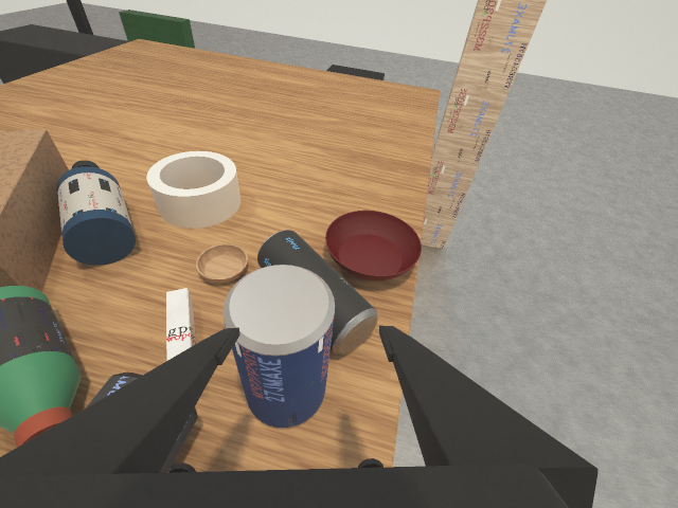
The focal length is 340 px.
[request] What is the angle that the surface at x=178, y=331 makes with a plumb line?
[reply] 90 degrees
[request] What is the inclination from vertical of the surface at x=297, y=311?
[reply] 90 degrees
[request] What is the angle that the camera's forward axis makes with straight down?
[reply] 45 degrees
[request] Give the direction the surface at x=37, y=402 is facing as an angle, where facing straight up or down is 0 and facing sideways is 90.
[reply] 33 degrees
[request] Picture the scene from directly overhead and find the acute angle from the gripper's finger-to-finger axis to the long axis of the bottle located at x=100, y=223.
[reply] 59 degrees
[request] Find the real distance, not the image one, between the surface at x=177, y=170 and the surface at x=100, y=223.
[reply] 14 cm
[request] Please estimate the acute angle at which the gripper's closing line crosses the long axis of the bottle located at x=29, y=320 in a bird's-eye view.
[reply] 48 degrees
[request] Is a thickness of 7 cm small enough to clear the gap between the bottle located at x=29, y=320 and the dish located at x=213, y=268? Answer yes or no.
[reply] yes
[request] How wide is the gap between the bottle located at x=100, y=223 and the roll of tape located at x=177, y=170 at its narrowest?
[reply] 3 cm
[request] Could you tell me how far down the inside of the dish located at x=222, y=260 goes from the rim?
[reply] 1 cm
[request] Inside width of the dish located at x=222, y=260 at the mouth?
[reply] 5 cm
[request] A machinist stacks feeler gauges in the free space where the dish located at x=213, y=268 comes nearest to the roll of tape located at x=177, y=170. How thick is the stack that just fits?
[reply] 5 cm
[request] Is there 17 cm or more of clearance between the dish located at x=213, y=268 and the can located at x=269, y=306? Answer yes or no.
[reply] no
